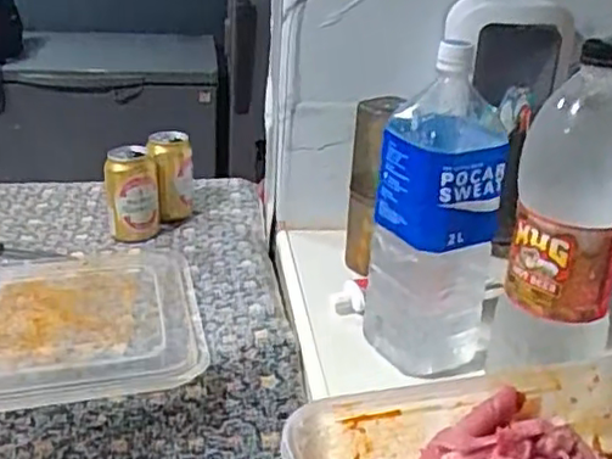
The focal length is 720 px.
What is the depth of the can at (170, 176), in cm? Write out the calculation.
Edges: (166, 130), (183, 220)
Physical size ≈ 12.6 cm
Apparent size = √((183 − 166)² + (220 − 130)²) = 92 px
Distance = focal length × physical size / apparent size = 720 × 12.6 / 92 = 98.6 cm
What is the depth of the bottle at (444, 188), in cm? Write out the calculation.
Edges: (459, 40), (412, 376)
Physical size ≈ 31.4 cm
Apparent size = √((459 − 412)² + (376 − 40)²) = 339 px
Distance = focal length × physical size / apparent size = 720 × 31.4 / 339 = 66.7 cm
